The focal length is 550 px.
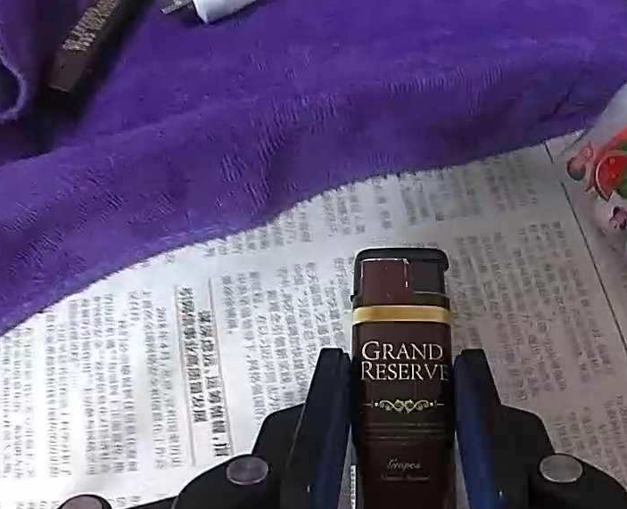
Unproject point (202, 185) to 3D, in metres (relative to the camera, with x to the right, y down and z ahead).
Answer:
(-0.030, -0.018, 0.141)

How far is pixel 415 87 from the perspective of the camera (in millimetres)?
135

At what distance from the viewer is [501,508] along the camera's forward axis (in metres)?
0.071

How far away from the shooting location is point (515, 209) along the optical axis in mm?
159

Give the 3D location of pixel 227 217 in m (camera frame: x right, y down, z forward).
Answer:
(-0.024, -0.010, 0.152)

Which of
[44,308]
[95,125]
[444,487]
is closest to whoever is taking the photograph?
[444,487]

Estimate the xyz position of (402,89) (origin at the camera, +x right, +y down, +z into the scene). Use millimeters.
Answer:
(22, -42, 134)

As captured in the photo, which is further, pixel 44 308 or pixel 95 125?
pixel 95 125

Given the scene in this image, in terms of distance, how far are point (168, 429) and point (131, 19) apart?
15.1 cm

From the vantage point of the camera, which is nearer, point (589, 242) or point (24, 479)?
point (24, 479)

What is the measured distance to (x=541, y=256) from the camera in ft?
0.497

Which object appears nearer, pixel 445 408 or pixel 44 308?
pixel 445 408

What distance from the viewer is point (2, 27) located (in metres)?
0.159

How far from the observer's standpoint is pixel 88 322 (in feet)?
0.488

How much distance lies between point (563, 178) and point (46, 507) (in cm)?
18.4

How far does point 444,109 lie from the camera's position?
14.1cm

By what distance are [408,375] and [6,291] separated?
0.378 ft

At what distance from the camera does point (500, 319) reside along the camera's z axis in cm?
14.4

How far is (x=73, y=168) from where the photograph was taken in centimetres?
12.9

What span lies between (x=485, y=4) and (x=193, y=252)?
0.146 metres

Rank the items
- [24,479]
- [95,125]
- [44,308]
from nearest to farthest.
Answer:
[24,479]
[44,308]
[95,125]

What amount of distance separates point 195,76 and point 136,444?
0.393 feet

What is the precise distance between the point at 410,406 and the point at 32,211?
0.105 m
